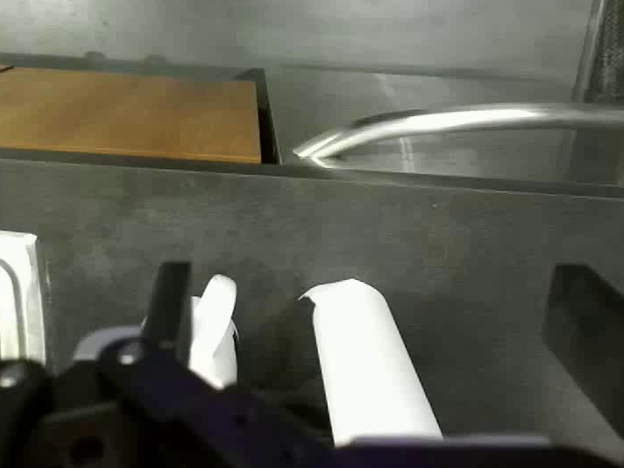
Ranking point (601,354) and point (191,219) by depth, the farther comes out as point (191,219).
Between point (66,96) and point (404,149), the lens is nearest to point (404,149).
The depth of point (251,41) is 1338 millimeters.
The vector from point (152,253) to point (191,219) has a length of 44 millimeters.
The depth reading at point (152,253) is 528 millimeters.
